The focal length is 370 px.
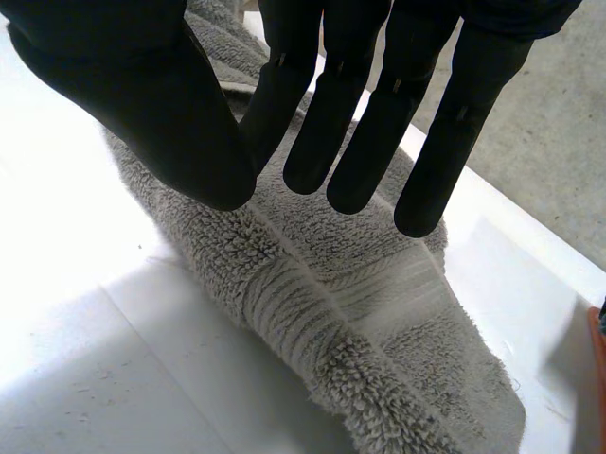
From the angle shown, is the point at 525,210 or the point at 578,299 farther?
the point at 525,210

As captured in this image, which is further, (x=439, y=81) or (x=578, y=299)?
(x=439, y=81)

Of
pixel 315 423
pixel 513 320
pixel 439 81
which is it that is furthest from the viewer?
pixel 439 81

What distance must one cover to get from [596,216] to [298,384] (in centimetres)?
53.5

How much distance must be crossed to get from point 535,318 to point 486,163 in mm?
331

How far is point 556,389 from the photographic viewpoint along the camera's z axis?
0.742ft

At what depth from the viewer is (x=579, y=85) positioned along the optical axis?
1.545ft

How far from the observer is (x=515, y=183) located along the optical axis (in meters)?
0.538

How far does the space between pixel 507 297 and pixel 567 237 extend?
32.1cm

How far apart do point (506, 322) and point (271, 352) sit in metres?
0.191

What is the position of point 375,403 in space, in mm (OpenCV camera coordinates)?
(25, 60, 124)

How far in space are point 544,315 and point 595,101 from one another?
33.7cm

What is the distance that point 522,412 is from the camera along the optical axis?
193 mm

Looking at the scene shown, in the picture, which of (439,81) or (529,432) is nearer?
(529,432)

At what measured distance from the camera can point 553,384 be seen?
22.8 centimetres

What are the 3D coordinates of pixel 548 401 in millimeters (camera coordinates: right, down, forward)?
(146, 104, 216)

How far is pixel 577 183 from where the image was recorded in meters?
0.499

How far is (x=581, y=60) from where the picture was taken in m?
0.463

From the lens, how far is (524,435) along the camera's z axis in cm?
19.1

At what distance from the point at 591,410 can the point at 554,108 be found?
1.341ft

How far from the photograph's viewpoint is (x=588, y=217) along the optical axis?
502mm

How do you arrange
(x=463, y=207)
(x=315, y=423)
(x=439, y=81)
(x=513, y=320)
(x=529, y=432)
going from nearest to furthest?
1. (x=315, y=423)
2. (x=529, y=432)
3. (x=513, y=320)
4. (x=463, y=207)
5. (x=439, y=81)

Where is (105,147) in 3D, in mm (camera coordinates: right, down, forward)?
(-97, -39, 186)
